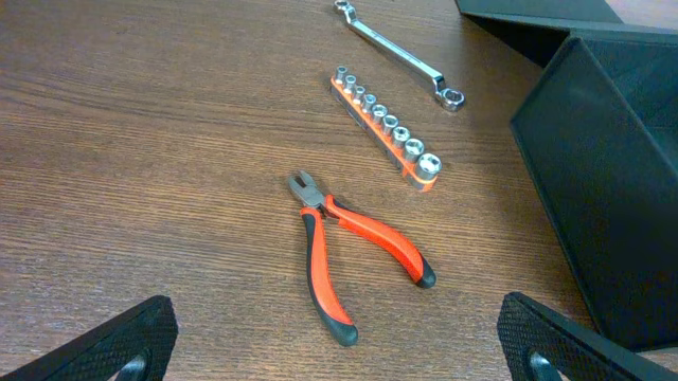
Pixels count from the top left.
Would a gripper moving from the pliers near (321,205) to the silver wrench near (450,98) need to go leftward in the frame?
no
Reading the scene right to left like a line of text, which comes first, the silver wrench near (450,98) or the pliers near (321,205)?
the silver wrench
